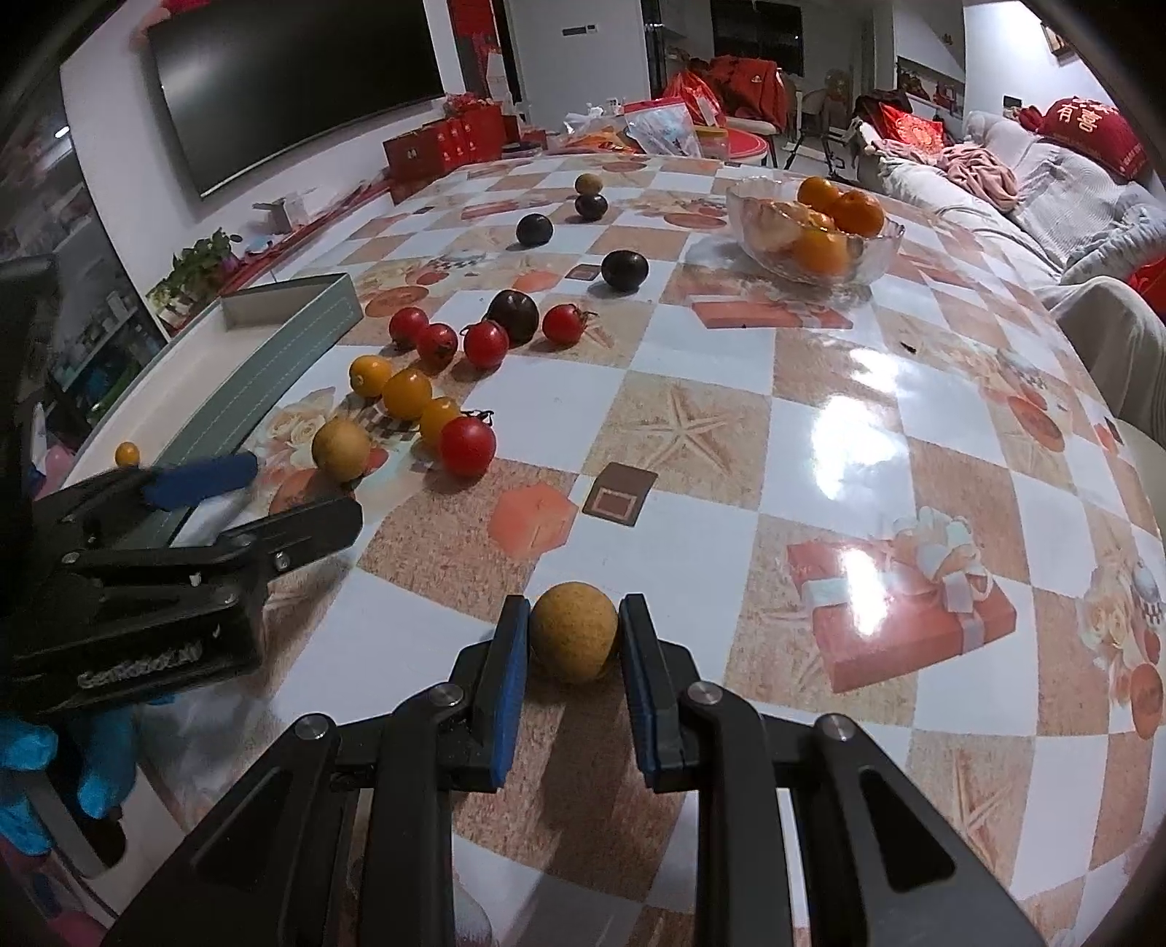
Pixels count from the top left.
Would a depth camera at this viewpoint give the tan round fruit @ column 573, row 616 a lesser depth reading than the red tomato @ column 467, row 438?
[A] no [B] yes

B

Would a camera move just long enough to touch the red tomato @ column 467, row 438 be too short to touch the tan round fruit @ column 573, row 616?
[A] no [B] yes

A

